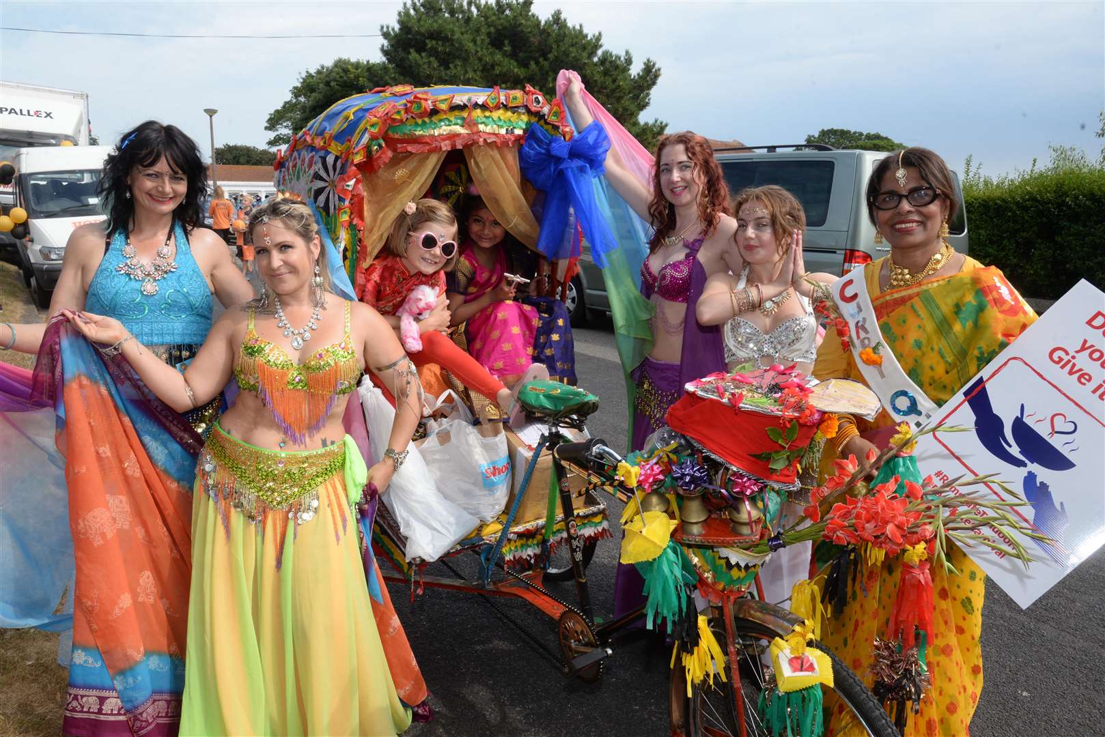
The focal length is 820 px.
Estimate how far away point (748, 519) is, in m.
2.162
